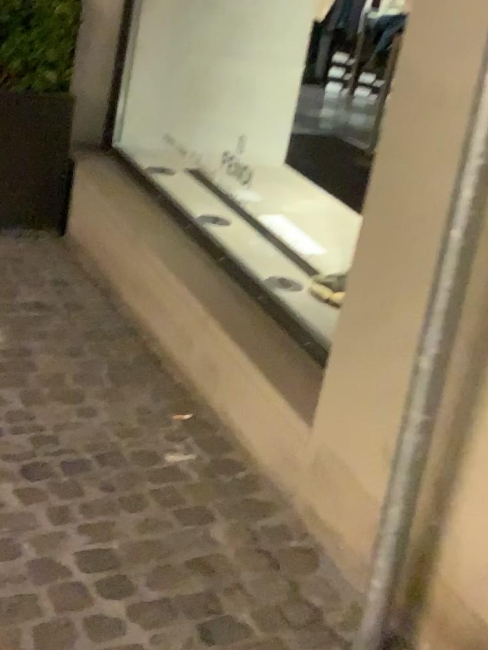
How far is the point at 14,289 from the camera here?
3.62 m

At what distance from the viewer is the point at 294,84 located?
460cm

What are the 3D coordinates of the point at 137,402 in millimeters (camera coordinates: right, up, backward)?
(-301, -216, -2990)

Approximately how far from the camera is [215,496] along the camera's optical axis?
8.45 feet

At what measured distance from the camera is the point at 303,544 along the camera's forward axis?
2.40 meters

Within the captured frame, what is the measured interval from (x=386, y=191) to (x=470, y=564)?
75 cm

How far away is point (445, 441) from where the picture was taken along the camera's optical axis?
1.94 metres

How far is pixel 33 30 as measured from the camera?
3.94 metres

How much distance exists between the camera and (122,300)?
11.9 feet

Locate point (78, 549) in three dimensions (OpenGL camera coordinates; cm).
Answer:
(-35, -47, -228)

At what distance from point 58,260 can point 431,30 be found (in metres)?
2.28

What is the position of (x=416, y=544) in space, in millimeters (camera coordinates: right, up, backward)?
(330, -417, -2017)

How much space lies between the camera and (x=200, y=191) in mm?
4168

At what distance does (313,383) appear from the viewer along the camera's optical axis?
8.51 feet
